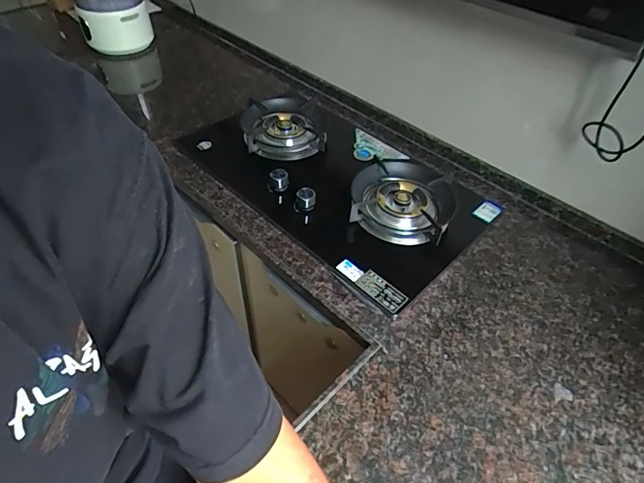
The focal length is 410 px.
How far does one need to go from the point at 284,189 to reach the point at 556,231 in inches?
25.41

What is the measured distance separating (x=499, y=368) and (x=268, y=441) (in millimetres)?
564

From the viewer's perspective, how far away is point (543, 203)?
0.982m

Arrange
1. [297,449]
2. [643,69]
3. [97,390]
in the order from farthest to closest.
[643,69] > [297,449] > [97,390]

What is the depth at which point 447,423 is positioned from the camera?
2.098 ft

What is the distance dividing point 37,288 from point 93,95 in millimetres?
100

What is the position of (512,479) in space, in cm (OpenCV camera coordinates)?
(27.6, 34.5, 59.0)

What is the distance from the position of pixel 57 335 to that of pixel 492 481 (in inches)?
24.16

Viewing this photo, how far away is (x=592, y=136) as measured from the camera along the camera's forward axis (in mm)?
801

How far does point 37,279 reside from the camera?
19.4 cm

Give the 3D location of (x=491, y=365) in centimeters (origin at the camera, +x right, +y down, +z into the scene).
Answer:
(29.5, 21.6, 71.0)

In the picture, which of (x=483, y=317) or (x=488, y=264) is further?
(x=488, y=264)

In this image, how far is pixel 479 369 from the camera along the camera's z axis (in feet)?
2.299

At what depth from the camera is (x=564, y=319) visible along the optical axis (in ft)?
2.558

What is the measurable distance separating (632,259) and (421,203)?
0.470 meters

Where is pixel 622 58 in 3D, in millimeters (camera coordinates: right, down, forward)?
(537, -326, 728)

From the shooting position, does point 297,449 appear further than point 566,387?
No

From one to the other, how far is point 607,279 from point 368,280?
493mm

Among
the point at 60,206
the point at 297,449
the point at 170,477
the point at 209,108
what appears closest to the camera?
the point at 60,206

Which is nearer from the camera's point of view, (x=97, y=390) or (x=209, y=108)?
(x=97, y=390)

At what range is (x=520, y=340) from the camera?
0.745 metres

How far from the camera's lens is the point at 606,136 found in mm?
787

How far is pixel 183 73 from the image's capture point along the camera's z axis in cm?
140.3
